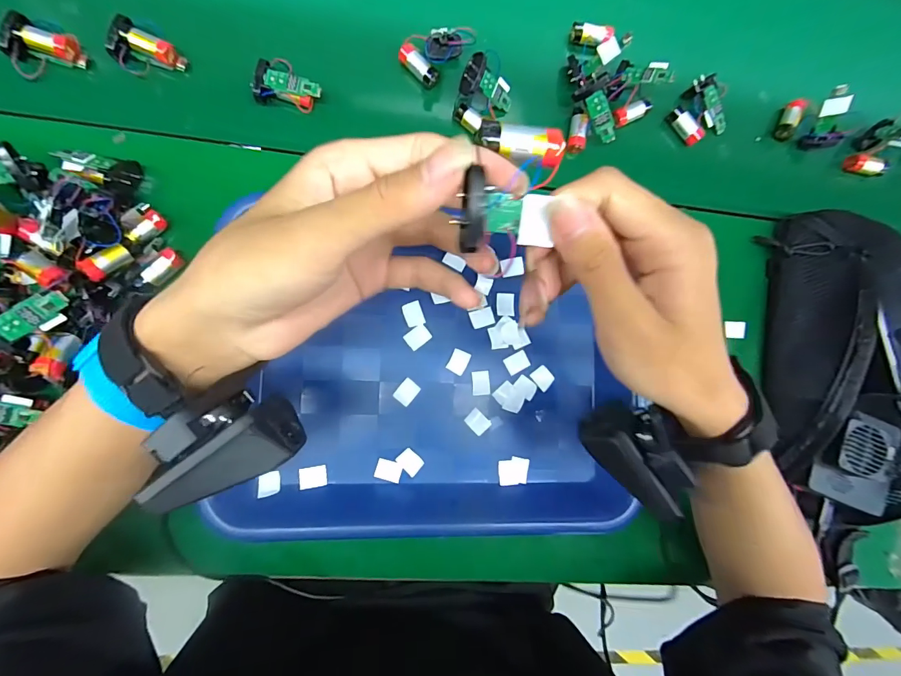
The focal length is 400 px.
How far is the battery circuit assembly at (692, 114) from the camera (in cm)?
38.4
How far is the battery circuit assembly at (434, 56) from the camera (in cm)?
34.6
